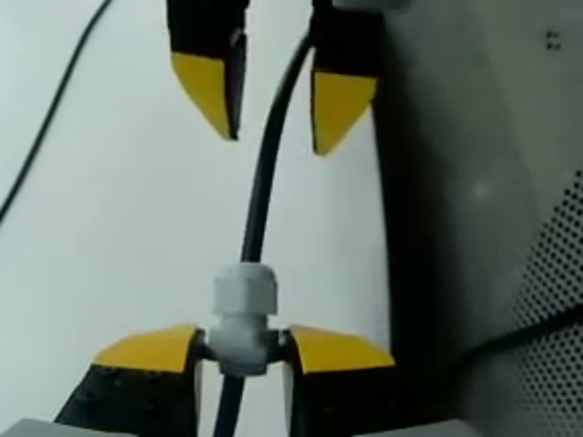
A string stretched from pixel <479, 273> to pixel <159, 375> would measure 16 centimeters.
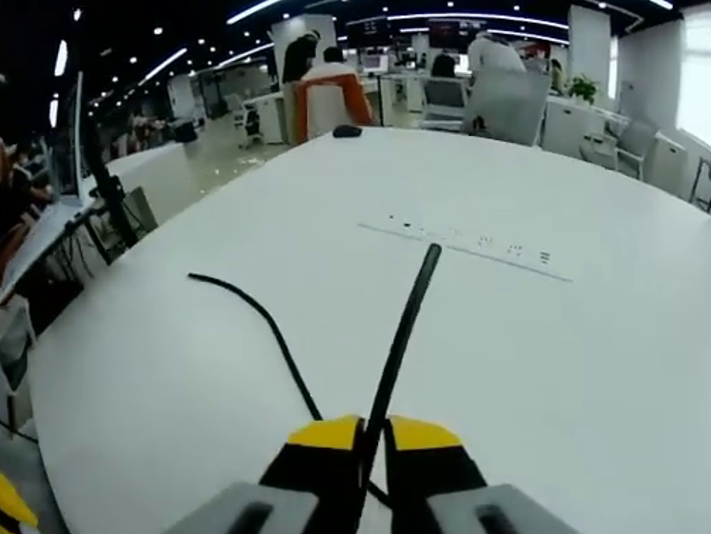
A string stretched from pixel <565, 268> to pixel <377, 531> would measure 36 centimeters.
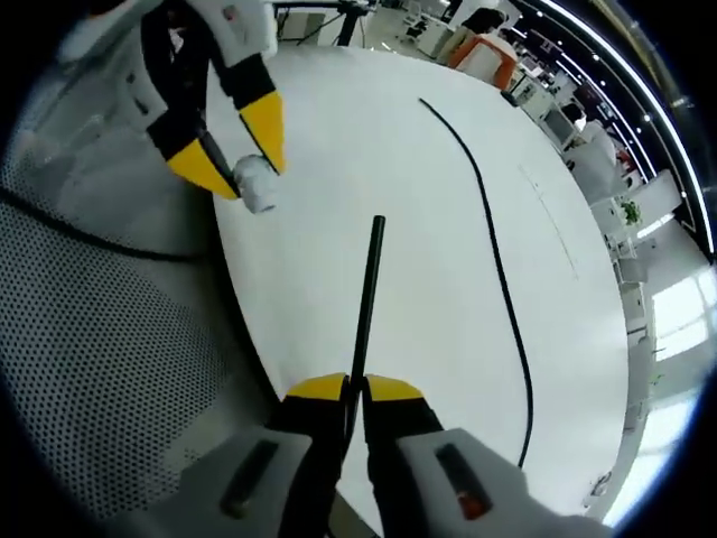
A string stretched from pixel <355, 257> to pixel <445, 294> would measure 10 centimeters.
